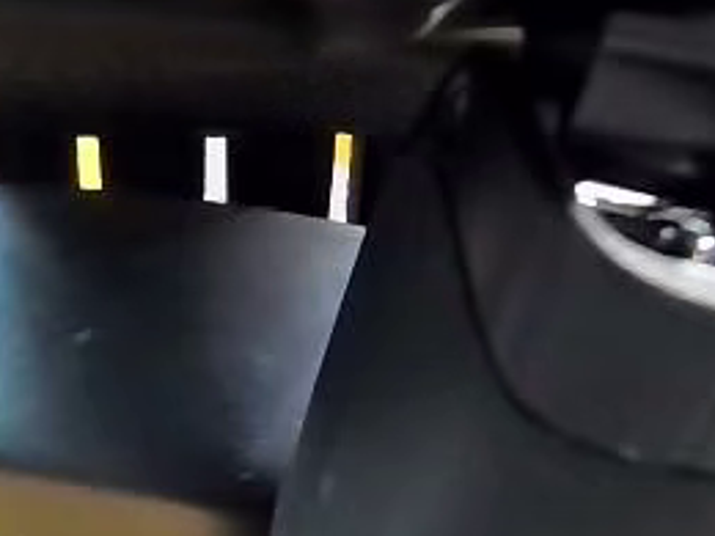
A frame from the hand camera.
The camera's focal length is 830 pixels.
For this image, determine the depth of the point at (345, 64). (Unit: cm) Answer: Its depth is about 7.3 cm.
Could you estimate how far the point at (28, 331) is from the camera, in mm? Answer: Estimated at 88 mm.
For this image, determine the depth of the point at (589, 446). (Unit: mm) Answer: About 63 mm from the camera.
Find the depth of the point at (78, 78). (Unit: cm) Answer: 7.2 cm, roughly.
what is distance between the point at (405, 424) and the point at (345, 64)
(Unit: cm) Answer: Roughly 3.1 cm.
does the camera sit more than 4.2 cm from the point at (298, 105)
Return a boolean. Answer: True
